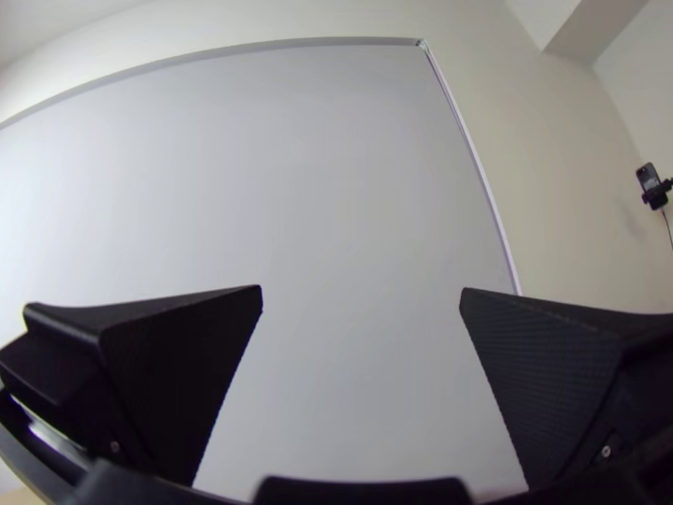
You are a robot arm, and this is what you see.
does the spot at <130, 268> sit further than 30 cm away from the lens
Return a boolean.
True

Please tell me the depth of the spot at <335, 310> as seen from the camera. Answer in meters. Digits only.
0.623

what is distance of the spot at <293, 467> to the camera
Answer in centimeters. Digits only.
53.4

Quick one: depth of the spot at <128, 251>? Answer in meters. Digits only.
0.605

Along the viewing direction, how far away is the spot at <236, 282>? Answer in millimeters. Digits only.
616

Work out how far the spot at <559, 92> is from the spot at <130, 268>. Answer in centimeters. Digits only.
146.3

